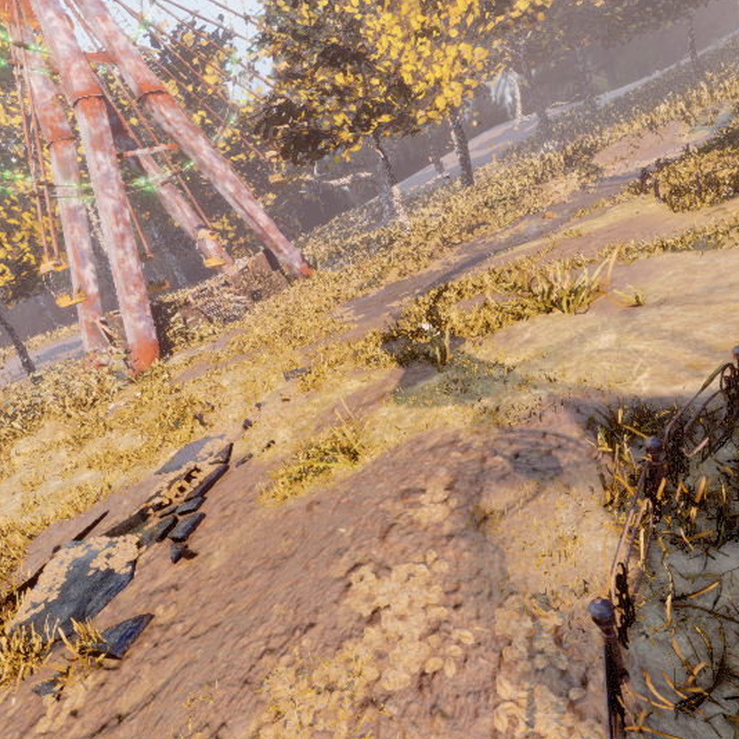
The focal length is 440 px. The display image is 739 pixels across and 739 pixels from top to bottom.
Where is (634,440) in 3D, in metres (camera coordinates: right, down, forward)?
(3.19, 0.86, 5.48)

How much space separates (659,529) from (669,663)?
1.37m

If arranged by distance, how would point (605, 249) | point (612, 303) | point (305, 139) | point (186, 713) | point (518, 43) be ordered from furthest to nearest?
1. point (518, 43)
2. point (305, 139)
3. point (605, 249)
4. point (612, 303)
5. point (186, 713)

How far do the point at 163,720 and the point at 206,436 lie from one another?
8.75 meters

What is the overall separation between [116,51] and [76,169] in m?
7.92

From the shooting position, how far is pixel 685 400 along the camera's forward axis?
20.7 feet

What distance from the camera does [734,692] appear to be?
3.09 m

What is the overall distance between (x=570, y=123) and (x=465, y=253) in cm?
5729

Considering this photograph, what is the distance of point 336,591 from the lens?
5117 mm

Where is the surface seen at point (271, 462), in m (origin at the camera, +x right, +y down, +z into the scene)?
(-1.98, 1.88, 8.84)

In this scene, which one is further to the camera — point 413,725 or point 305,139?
point 305,139

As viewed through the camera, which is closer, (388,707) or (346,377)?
(388,707)

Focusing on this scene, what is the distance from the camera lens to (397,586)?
15.8ft

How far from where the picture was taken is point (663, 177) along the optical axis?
58.9 feet

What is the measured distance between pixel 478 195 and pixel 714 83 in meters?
22.6

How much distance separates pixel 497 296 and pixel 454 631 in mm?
10995

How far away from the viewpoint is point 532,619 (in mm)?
4018

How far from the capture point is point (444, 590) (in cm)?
462

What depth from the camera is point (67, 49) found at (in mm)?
24504

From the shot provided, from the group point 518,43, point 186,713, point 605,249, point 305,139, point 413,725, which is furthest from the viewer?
point 518,43

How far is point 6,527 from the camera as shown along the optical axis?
11.1m

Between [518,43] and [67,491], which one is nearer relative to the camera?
[67,491]

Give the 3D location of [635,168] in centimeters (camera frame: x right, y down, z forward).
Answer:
(1733, -1316, 2969)
